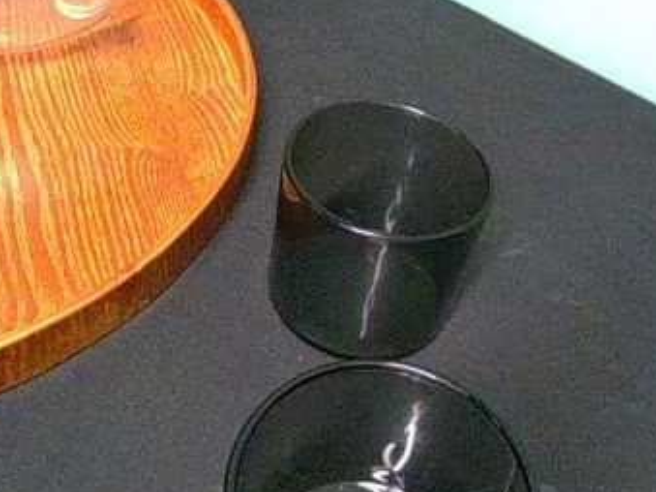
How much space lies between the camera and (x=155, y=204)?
0.946ft

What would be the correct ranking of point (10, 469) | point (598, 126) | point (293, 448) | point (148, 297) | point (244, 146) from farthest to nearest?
point (598, 126), point (244, 146), point (148, 297), point (10, 469), point (293, 448)

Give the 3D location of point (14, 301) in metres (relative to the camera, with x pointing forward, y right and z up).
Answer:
(0.248, -0.102, -0.018)

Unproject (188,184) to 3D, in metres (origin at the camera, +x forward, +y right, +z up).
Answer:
(0.297, -0.054, 0.023)

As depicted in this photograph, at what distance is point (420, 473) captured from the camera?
0.641 ft

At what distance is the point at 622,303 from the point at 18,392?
0.214 m

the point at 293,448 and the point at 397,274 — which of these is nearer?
the point at 293,448

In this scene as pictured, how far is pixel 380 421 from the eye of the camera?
19.3cm

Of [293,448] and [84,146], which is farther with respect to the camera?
[84,146]

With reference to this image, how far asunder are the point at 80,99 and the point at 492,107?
188 mm

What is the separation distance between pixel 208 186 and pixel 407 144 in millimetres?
81

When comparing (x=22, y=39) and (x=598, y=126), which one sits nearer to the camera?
(x=22, y=39)

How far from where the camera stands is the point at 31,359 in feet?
0.743

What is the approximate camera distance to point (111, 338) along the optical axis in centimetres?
24.6

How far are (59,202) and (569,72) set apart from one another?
0.265m

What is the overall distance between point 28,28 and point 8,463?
0.619 ft

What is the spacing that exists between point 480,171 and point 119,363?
5.13 inches

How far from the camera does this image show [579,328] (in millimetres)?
274

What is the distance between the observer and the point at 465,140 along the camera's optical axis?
25.4cm

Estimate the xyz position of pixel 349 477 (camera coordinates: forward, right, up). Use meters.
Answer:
(0.200, 0.006, -0.062)

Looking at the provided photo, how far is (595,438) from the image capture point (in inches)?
9.47

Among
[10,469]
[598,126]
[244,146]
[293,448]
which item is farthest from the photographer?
[598,126]

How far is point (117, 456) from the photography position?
8.57 inches
